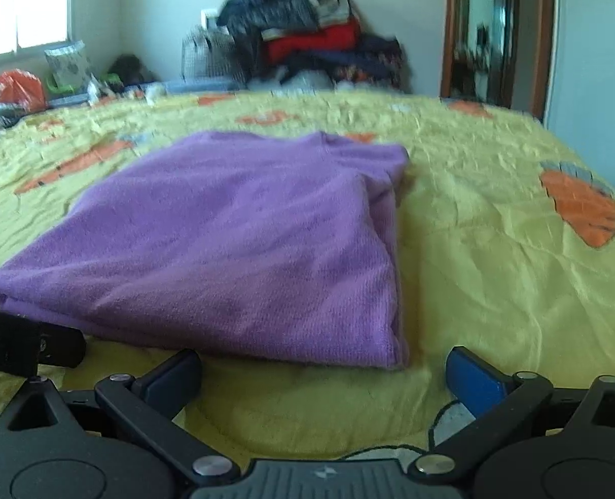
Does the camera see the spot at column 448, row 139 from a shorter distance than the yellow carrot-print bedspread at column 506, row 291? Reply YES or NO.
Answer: NO
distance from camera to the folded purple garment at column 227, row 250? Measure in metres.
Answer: 0.191 metres
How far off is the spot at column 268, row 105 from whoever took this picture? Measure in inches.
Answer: 27.8 inches
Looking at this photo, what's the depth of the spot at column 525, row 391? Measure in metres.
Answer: 0.075 metres
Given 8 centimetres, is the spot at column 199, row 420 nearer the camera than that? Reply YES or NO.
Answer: NO
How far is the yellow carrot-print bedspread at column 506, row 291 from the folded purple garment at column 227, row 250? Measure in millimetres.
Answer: 146 millimetres
